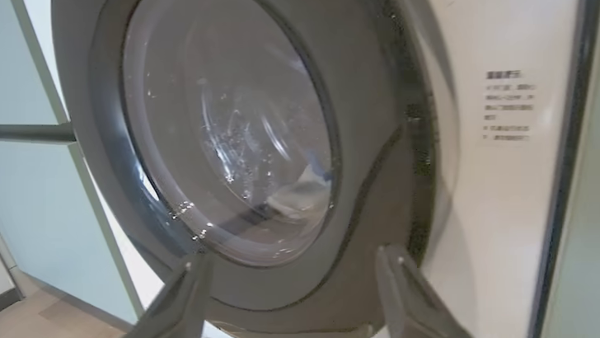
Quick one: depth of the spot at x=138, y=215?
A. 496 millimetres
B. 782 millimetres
A.

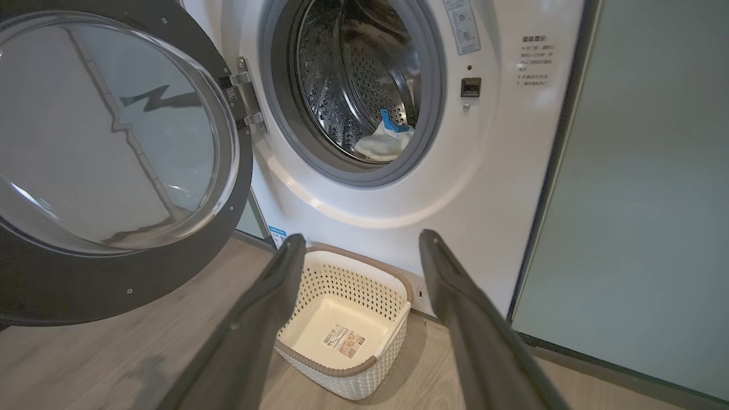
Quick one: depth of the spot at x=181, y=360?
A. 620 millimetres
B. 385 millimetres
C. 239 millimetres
A.

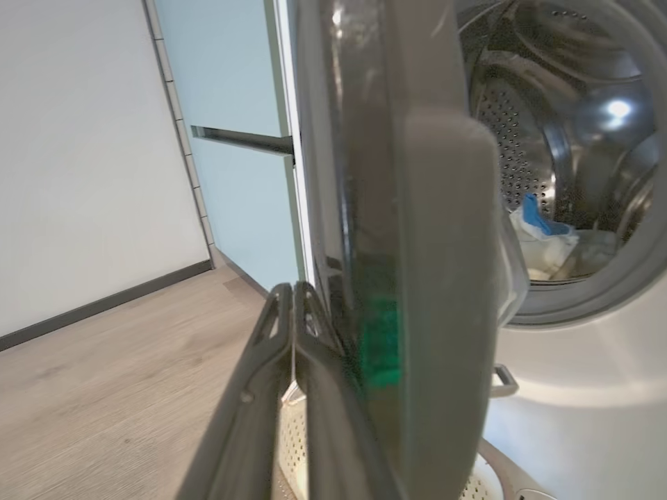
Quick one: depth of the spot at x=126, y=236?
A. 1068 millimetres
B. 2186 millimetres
A.

